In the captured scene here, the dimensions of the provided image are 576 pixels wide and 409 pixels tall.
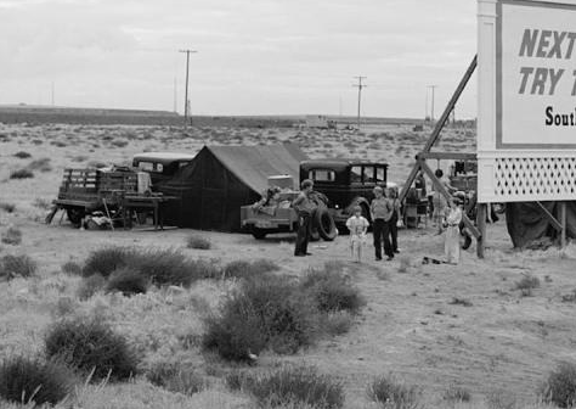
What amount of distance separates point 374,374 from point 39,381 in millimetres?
3866

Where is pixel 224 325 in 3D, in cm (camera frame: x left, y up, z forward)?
(76, -145, 1368)

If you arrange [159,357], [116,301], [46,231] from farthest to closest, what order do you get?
1. [46,231]
2. [116,301]
3. [159,357]

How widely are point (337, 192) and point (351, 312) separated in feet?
43.5

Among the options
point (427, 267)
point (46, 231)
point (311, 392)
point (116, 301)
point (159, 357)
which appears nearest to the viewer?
point (311, 392)

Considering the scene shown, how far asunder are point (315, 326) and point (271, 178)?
50.3 ft

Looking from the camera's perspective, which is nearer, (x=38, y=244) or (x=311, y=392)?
(x=311, y=392)

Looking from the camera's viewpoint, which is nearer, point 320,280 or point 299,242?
point 320,280

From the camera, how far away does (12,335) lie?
1387 cm

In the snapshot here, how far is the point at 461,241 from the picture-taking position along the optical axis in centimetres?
2538

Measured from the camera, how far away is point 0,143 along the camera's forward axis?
247ft

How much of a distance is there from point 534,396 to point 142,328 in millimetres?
5387

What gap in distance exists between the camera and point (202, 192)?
1196 inches

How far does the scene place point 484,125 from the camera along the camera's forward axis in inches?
960

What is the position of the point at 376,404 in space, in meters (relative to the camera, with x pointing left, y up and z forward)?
(-0.85, -1.92, 10.84)

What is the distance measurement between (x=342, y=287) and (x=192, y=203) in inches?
535

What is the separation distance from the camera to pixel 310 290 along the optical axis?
682 inches

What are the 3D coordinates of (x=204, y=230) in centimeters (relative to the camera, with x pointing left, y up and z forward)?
(220, -69, 3035)

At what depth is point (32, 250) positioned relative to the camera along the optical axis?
2459 cm

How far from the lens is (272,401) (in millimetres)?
10850

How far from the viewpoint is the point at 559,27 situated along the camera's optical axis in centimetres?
2507

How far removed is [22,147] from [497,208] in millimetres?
43266

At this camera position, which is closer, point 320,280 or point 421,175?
point 320,280
